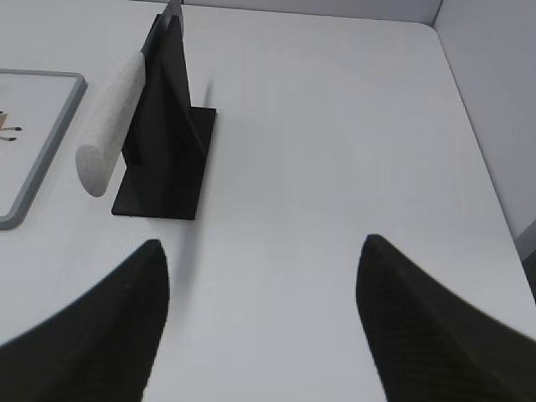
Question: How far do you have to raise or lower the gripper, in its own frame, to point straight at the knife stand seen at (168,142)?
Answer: 5.2 centimeters down

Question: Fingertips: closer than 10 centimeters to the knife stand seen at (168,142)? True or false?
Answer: False

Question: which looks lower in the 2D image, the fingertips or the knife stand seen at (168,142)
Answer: The fingertips

